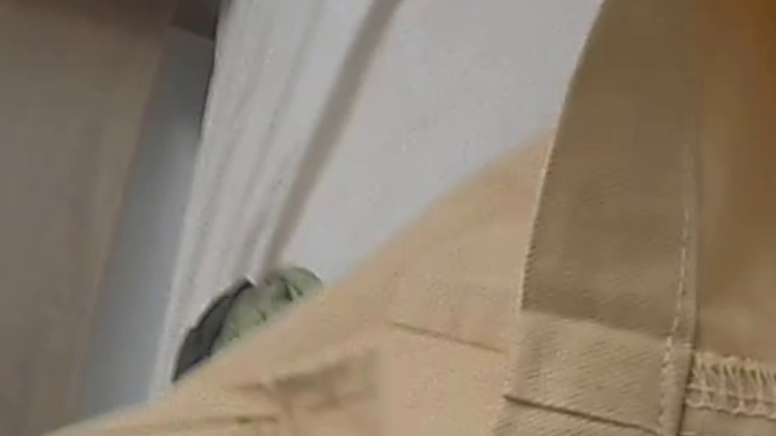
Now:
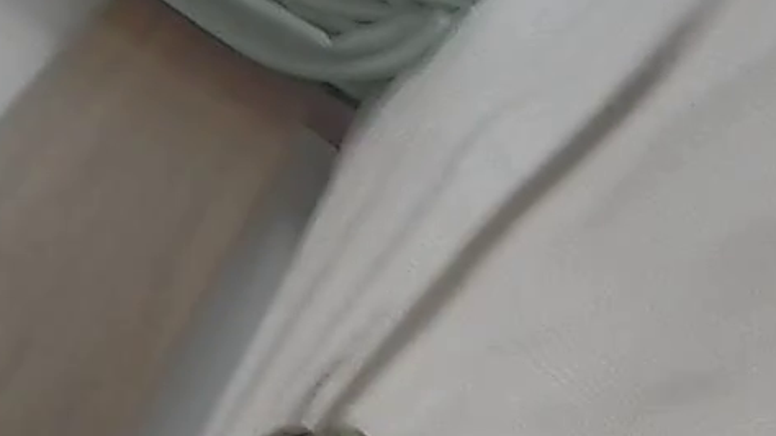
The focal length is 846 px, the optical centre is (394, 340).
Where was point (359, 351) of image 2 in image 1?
[278, 197]
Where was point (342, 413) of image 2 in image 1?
[278, 258]
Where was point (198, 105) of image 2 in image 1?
[66, 37]
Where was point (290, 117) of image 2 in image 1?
[159, 21]
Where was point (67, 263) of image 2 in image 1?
out of view
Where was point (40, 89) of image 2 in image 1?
out of view
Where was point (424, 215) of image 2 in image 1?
[306, 57]
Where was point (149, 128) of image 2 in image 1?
[24, 73]
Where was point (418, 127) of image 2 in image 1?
out of view
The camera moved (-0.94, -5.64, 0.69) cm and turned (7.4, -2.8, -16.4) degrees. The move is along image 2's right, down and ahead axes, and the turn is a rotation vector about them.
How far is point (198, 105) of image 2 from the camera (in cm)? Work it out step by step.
Same point in image 1: (66, 37)
Lens distortion: too large to triangulate
Depth by eye ≈ 133.9 cm
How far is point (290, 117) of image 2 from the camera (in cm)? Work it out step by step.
Same point in image 1: (159, 21)
Lens distortion: too large to triangulate
Depth by eye ≈ 141.2 cm
